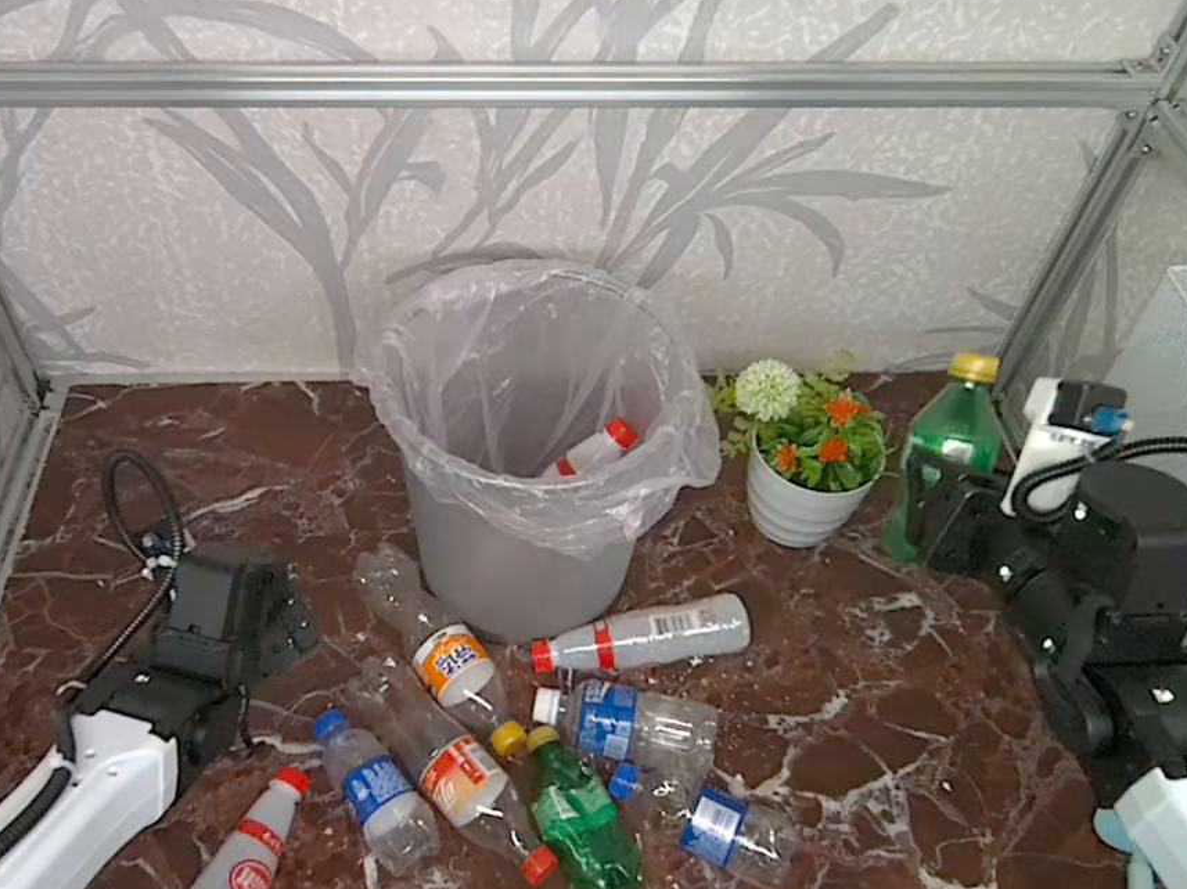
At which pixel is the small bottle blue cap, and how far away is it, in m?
(382, 798), 0.854 m
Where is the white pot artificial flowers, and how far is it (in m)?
(817, 447), 0.973 m
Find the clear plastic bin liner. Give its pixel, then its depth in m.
(553, 406), 1.023 m
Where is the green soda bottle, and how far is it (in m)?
(576, 809), 0.862 m
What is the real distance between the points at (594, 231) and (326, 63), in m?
0.340
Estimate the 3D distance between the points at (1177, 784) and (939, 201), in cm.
76.4
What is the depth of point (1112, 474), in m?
0.559
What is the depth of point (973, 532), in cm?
65.9
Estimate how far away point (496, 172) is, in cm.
106.3
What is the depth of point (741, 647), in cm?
96.7
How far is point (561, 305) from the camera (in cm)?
94.4
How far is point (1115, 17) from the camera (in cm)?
93.4
